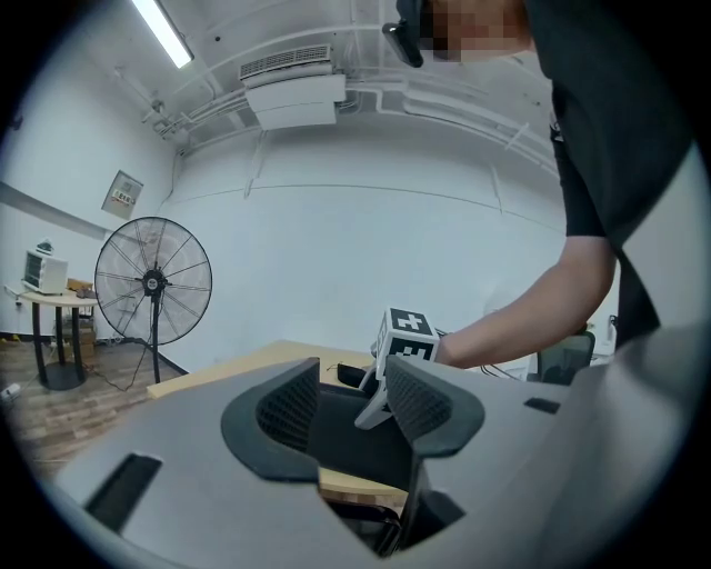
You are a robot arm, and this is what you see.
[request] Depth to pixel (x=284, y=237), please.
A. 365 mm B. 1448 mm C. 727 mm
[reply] B. 1448 mm
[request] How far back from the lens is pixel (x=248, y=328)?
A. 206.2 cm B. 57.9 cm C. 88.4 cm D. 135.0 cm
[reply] D. 135.0 cm
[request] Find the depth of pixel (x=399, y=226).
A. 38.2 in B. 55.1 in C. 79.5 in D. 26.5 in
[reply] B. 55.1 in
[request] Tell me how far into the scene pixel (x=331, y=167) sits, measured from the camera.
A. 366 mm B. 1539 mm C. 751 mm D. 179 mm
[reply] B. 1539 mm
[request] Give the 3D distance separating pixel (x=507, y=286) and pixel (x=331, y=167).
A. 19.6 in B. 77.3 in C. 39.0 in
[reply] B. 77.3 in
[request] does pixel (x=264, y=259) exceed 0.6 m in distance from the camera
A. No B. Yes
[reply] B. Yes
